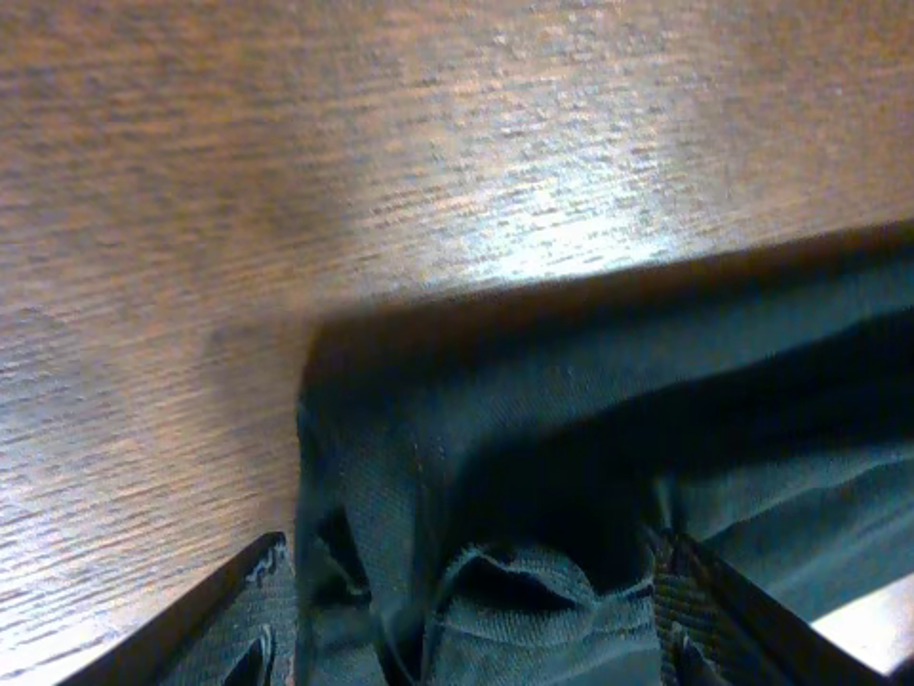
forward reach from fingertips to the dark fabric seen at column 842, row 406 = 7 cm
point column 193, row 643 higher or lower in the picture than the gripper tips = lower
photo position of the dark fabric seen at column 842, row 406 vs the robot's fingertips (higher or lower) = higher
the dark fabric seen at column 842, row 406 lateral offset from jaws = 10 cm right
